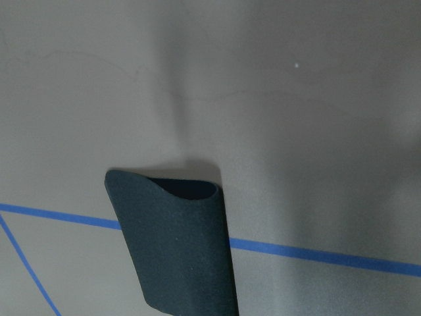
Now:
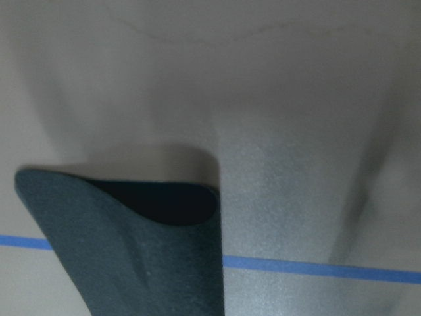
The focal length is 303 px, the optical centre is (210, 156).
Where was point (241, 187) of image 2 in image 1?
[234, 188]
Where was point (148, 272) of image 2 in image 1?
[177, 239]
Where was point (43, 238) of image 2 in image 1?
[117, 219]
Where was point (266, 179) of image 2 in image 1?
[249, 183]
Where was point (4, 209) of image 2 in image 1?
[99, 197]
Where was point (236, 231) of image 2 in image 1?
[235, 220]
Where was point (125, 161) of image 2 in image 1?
[169, 169]
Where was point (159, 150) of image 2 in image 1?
[188, 162]
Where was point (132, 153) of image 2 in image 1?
[173, 163]
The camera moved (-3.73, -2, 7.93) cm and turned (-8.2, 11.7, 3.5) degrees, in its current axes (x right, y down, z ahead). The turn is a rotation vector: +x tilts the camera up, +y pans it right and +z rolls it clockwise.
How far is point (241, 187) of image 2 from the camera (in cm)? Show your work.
In image 1: (234, 188)
Lens distortion: small
Corrected for the turn = (234, 188) rotated by (8.2, -11.7, -3.5) degrees = (172, 145)
Shift in x = 172 - 241 = -69 px
Pixels from centre = 172 - 210 = -38 px
Depth = (focal length × move right - pixels from centre × move ahead) / shift = (303 × (-3.73) - (-38) × 7.93) / (-69) = (-1130.19 - (-301.34)) / (-69) = -828.85 / (-69) = 12.0 cm
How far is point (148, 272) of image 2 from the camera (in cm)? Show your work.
In image 1: (177, 239)
Lens distortion: small
Corrected for the turn = (177, 239) rotated by (8.2, -11.7, -3.5) degrees = (118, 200)
Shift in y = 200 - 272 = -72 px
Pixels from centre = 200 - 156 = 44 px
Depth = (focal length × move down - pixels from centre × move ahead) / shift = (303 × (-2) - 44 × 7.93) / (-72) = (-606 - 348.92) / (-72) = -954.92 / (-72) = 13.3 cm
